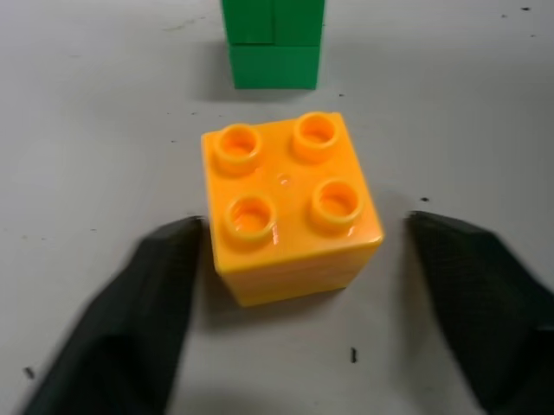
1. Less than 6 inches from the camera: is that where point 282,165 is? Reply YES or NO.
YES.
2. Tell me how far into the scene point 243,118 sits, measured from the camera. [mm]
121 millimeters.
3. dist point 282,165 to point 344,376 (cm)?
5.3 centimeters.
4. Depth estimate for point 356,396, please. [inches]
3.1 inches.
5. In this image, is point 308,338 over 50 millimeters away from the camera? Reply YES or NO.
YES.
